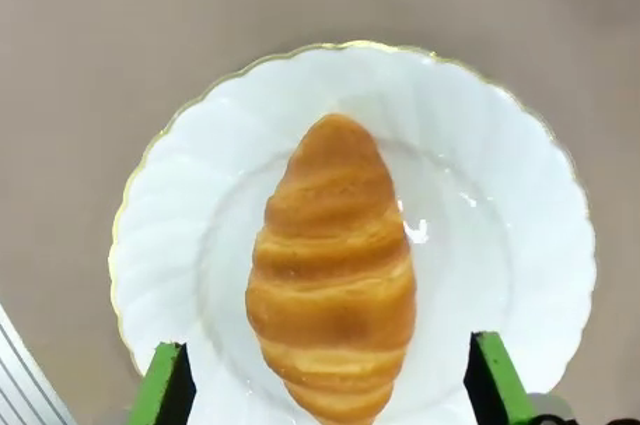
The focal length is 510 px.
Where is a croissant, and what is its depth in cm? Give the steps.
Location: (331, 271)
Opposite edges: (253, 259), (415, 289)
Size in the image = √((415 - 253)² + (289 - 259)²) = 165 px
Actual size ≈ 6.4 cm
Depth = focal length · actual size / size in the image = 510 · 6.4 / 165 = 19.8 cm
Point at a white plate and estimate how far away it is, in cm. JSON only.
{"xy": [513, 229], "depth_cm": 20.9}
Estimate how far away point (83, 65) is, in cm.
20.7
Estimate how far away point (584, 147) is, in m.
0.202
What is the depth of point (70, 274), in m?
0.240
